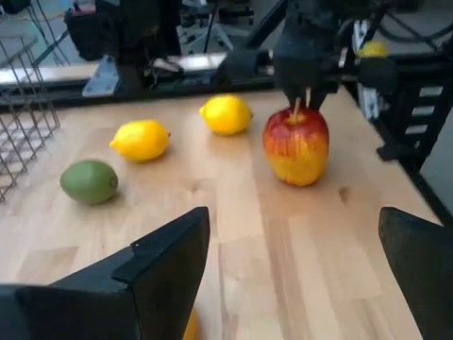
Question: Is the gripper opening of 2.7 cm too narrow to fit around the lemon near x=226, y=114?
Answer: Yes

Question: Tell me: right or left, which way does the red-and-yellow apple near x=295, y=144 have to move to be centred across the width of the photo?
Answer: left

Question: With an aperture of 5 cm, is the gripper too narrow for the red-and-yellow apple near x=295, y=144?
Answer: Yes

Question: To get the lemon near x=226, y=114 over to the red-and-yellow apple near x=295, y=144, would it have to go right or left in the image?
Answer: right

